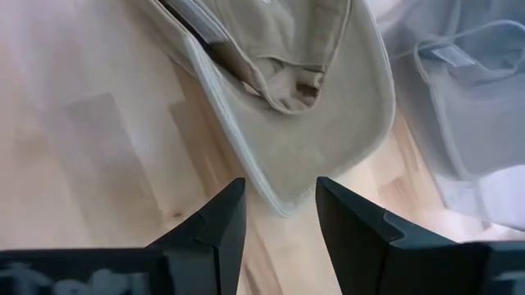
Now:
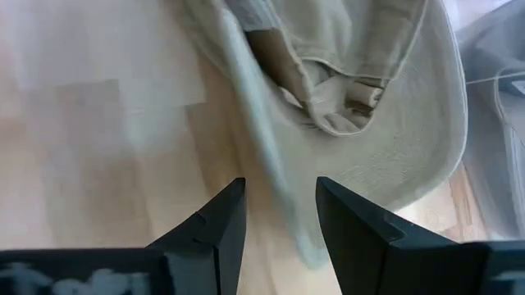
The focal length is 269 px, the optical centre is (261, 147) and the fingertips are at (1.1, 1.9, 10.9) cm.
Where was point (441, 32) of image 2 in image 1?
[365, 21]
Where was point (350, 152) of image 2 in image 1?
[304, 125]
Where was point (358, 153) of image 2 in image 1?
[311, 126]
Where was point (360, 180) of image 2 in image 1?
[316, 148]
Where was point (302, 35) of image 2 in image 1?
[253, 38]
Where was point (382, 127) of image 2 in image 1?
[329, 102]
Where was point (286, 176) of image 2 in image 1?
[254, 156]
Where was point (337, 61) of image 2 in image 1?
[286, 55]
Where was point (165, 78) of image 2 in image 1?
[149, 86]
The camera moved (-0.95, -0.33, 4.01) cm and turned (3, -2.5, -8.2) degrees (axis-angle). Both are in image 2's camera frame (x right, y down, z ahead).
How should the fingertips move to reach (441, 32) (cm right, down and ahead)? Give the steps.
Same point in image 1: (365, 21)
Lens distortion: small
Corrected for the turn = (365, 21) rotated by (-3, 2.5, 8.2) degrees = (392, 52)
Parallax in x = 392 - 441 = -49 px
Pixels from centre = 392 - 261 = 131 px
Depth = (focal length × move right - pixels from centre × move ahead) / parallax = (269 × (-0.95) - 131 × 4.01) / (-49) = (-255.55 - 525.31) / (-49) = -780.86 / (-49) = 15.9 cm
Right of the camera ≈ 10.8 cm
Down from the camera ≈ -6.9 cm
Offset = (right, down, depth) - fingertips = (10.8, -6.9, 15.9) - (1.1, 1.9, 10.9) = (9.7, -8.8, 5.0) cm
If I closed now, would that point be between the fingertips? no
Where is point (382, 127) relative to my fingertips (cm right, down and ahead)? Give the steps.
Same point in image 1: (329, 102)
Lens distortion: small
Corrected for the turn = (329, 102) rotated by (-3, 2.5, 8.2) degrees = (346, 127)
Parallax in x = 346 - 382 = -36 px
Pixels from centre = 346 - 261 = 85 px
Depth = (focal length × move right - pixels from centre × move ahead) / parallax = (269 × (-0.95) - 85 × 4.01) / (-36) = (-255.55 - 340.85) / (-36) = -596.4 / (-36) = 16.6 cm
Right of the camera = (x - centre x) × depth / focal length = (382 - 261) × 16.6 / 269 = 7.5 cm
Down from the camera = (y - centre y) × depth / focal length = (127 - 147) × 16.6 / 269 = -1.2 cm
Offset = (right, down, depth) - fingertips = (7.5, -1.2, 16.6) - (1.1, 1.9, 10.9) = (6.4, -3.1, 5.7) cm
If I closed now, would that point be between the fingertips? no
